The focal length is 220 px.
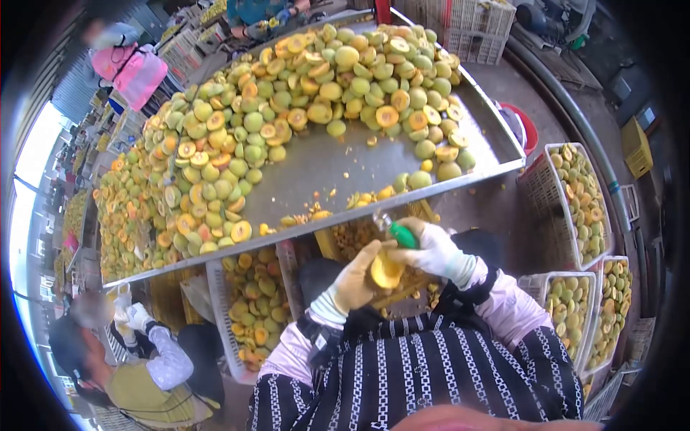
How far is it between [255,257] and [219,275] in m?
0.186

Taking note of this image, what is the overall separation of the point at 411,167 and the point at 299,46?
0.476m

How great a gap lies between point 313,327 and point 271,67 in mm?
692

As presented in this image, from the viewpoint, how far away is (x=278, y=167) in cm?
66.2

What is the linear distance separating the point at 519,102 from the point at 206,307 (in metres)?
2.191

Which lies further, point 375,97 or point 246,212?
point 246,212

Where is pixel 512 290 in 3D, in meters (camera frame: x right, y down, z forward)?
(0.264, 0.115, 0.252)

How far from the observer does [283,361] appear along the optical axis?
0.958 ft

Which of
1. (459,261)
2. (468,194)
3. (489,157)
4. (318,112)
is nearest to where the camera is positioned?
(459,261)

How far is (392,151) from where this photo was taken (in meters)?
0.571

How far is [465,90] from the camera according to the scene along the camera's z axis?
560 millimetres

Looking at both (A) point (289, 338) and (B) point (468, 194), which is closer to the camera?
(A) point (289, 338)

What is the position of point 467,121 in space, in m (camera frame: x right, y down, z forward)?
(0.379, -0.289, 0.545)

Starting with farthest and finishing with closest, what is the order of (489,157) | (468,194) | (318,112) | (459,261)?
(468,194) → (318,112) → (489,157) → (459,261)

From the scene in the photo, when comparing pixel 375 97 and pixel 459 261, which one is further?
pixel 375 97

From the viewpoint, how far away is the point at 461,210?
0.873 m

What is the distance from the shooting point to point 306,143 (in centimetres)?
65.5

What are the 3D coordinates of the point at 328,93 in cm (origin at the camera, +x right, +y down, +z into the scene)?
(-4.0, -34.8, 55.6)

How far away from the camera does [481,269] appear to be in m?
0.280

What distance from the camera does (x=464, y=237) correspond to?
34.38 inches

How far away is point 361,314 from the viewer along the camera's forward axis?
463 mm

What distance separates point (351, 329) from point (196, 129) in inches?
26.89

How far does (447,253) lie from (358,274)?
0.142 metres
